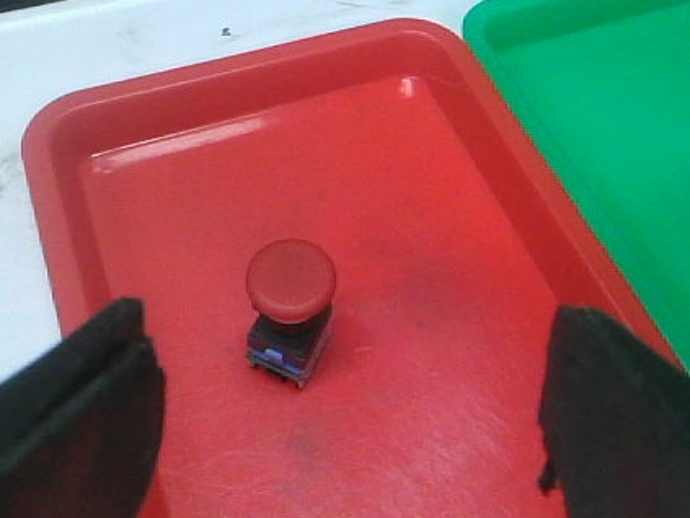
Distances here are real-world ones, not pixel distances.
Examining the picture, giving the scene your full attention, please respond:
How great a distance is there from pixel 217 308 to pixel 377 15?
24.0cm

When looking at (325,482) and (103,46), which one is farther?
(103,46)

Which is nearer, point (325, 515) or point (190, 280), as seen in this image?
point (325, 515)

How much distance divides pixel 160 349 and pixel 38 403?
320 mm

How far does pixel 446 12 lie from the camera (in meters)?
0.533

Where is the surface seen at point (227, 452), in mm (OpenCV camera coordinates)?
(-52, 86, 372)

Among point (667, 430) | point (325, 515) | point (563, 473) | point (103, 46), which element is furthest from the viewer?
point (103, 46)

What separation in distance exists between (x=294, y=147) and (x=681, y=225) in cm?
22.4

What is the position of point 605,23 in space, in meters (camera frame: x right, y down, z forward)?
(0.179, -0.161, 0.533)

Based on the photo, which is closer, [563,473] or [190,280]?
[563,473]

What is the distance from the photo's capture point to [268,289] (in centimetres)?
33.1

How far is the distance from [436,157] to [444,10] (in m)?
0.130

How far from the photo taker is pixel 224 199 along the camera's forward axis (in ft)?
1.456

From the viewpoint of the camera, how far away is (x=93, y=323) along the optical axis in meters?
0.099

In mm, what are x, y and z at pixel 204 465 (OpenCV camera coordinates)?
(-62, 90, 369)

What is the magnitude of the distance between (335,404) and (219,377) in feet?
0.186

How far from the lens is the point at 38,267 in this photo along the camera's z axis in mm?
416

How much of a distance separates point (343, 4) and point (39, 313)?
0.919 feet

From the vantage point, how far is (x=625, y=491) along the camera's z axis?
94 mm

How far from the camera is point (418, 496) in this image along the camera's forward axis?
366 mm

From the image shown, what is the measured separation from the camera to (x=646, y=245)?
442 millimetres

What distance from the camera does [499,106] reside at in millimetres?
455

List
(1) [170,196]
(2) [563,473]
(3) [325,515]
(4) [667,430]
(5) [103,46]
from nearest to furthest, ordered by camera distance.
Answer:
(4) [667,430] → (2) [563,473] → (3) [325,515] → (1) [170,196] → (5) [103,46]
